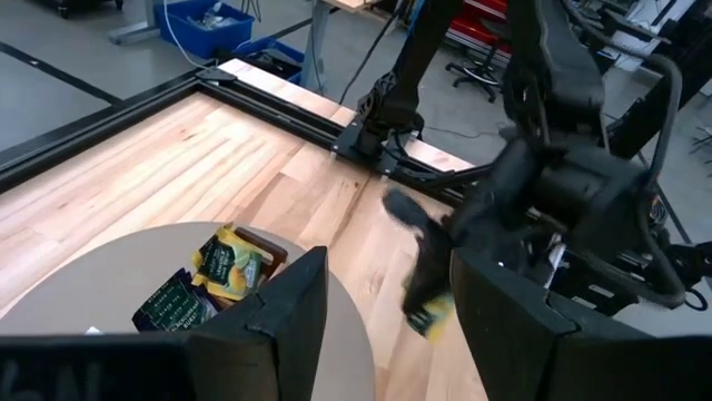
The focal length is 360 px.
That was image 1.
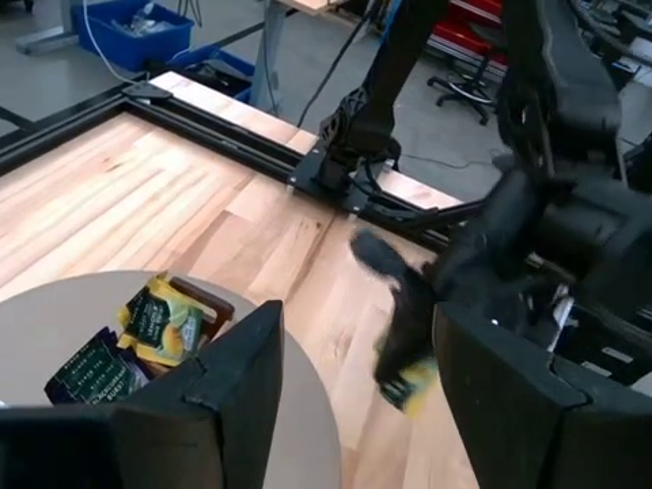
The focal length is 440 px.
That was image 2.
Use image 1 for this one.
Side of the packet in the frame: left.
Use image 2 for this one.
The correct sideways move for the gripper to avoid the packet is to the right.
